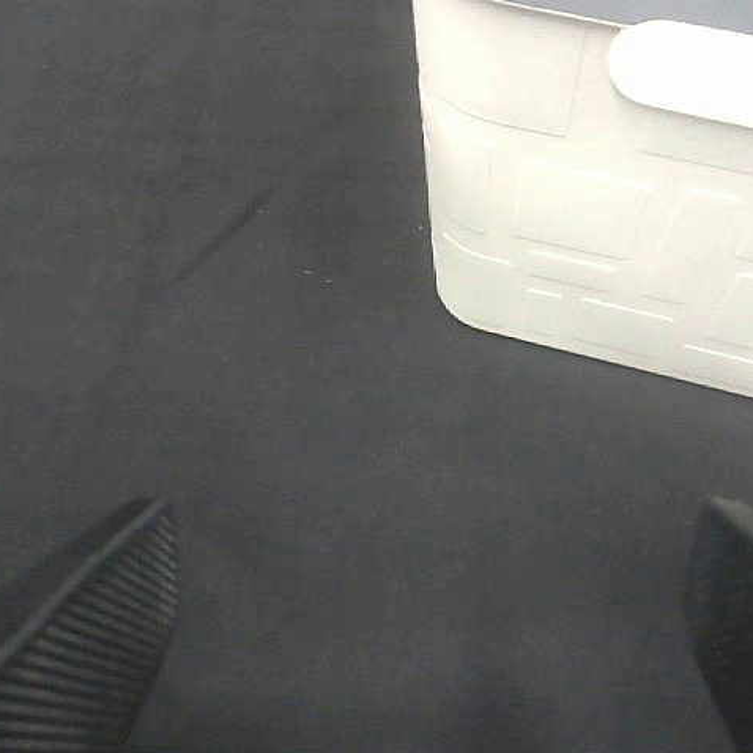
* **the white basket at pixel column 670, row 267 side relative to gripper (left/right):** right
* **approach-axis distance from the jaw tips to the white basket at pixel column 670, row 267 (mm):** 195
